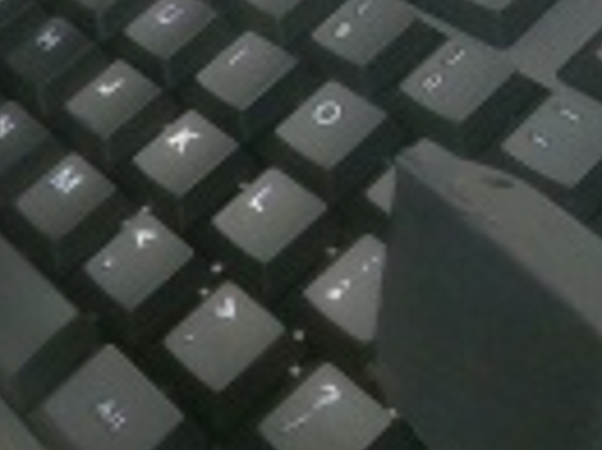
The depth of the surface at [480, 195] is 9.1 cm.
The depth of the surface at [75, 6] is 19.0 cm.
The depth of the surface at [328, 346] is 15.2 cm.
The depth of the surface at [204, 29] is 18.1 cm.
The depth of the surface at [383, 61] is 17.4 cm.
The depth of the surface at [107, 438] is 14.3 cm.
